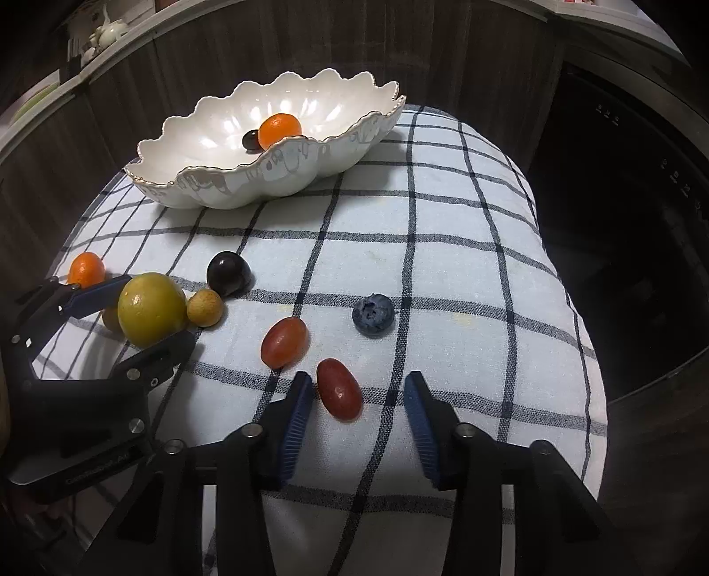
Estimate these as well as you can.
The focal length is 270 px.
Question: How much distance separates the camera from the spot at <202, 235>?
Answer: 19.2 cm.

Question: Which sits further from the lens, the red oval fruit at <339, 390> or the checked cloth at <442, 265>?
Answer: The checked cloth.

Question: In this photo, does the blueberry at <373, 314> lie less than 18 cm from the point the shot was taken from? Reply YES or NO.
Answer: YES.

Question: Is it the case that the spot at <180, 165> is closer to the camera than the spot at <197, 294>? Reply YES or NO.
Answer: NO.

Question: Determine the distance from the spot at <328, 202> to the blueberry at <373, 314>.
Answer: 11.4 cm.

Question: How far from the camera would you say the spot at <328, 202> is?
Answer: 20.3 cm.

